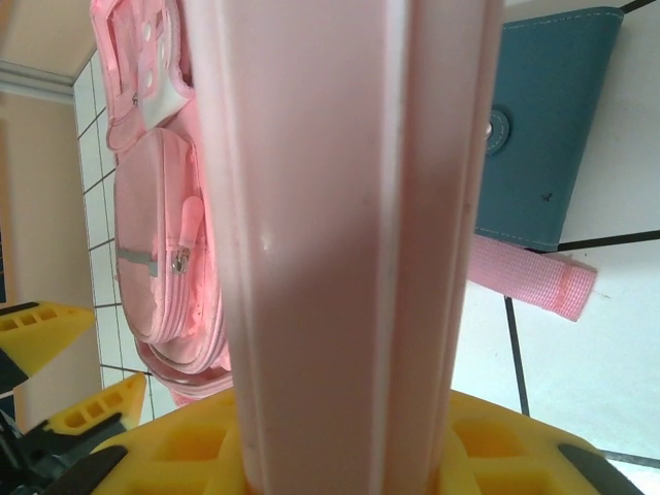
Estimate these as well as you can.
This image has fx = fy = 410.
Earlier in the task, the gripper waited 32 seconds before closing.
Prompt: What depth would a depth sensor at the camera report for the spot at pixel [506, 114]? No need to be exact.
Response: That's 20 centimetres.

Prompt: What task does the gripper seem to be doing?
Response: It seems to be picking up or moving a pale pink object near a pink bag, perhaps to pack it.

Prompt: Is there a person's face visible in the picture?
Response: No, there isn't.

Prompt: How far does the point seen at [531, 273] lie from the point of view of this shot? No need to be exact.
Response: 21 centimetres.

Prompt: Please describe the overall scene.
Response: A long pale pink object fills the middle of the view, right in front of the camera, with yellow and black gripper parts along the bottom and left edges. Behind it are a pink zippered bag on the left and a teal item with a snap closure on the right, next to a strip of pink woven material. The surface is white tile with dark grout lines, and there is a beige wall at the left.

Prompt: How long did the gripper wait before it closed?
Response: It waited 32 seconds before closing.

